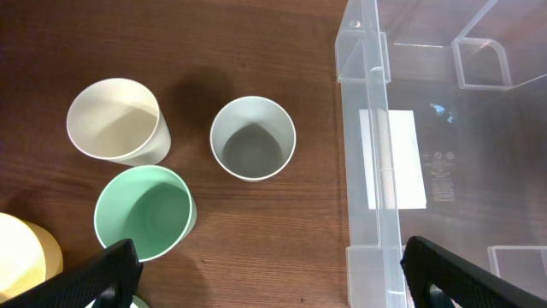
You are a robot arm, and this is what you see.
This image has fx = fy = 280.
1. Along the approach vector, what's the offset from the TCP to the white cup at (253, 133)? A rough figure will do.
23 centimetres or so.
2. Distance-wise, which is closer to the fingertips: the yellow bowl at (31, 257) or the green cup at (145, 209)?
Looks like the green cup.
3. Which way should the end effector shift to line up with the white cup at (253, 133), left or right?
Confirmed: left.
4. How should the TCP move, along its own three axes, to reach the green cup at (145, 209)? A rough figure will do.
In the end effector's own frame, reaching the green cup at (145, 209) takes a move of 14 centimetres to the left, 11 centimetres down and 17 centimetres forward.
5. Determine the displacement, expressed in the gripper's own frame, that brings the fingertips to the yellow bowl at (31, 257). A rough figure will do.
The gripper should go 25 centimetres to the left, 15 centimetres down and 14 centimetres forward.
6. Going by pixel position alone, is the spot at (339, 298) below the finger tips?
Yes.
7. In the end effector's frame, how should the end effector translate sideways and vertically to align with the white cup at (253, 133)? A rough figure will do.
To line the gripper up with the white cup at (253, 133) in its own frame, it should move 2 centimetres to the left and 5 centimetres down.
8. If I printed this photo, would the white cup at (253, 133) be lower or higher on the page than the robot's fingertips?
In the photo, the white cup at (253, 133) appears higher than the robot's fingertips.
